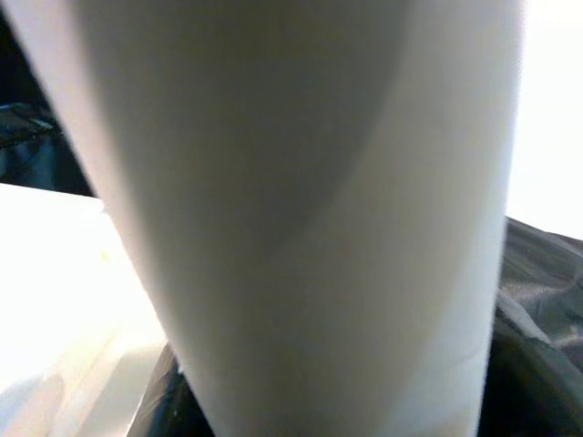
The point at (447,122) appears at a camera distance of 4.8 centimetres.
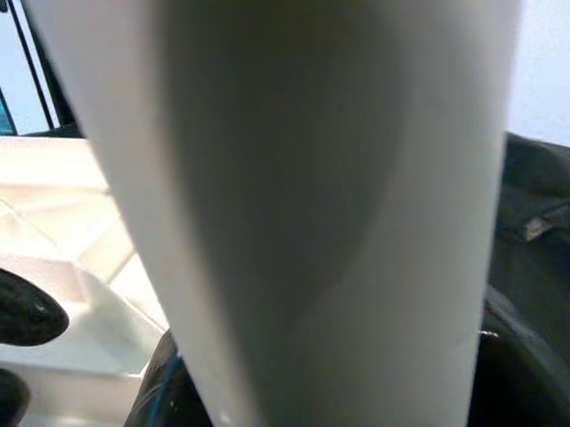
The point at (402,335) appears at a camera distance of 5.7 centimetres.
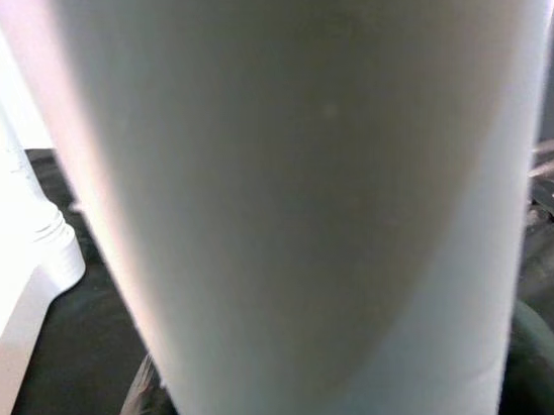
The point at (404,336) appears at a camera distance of 5.3 centimetres.
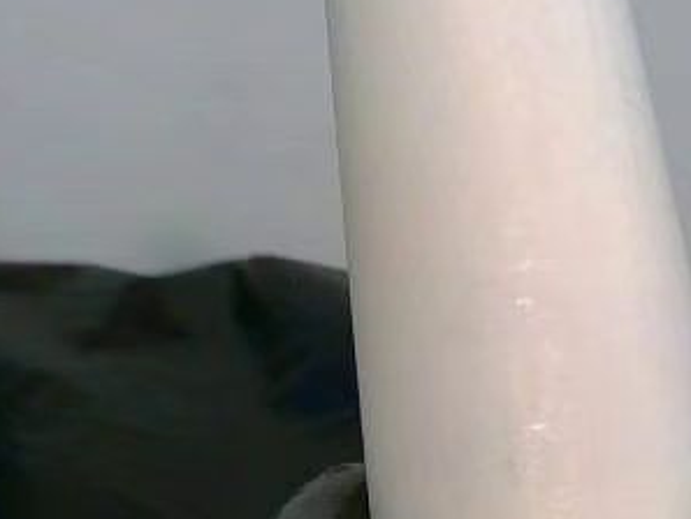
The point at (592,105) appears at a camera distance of 8.3 centimetres.
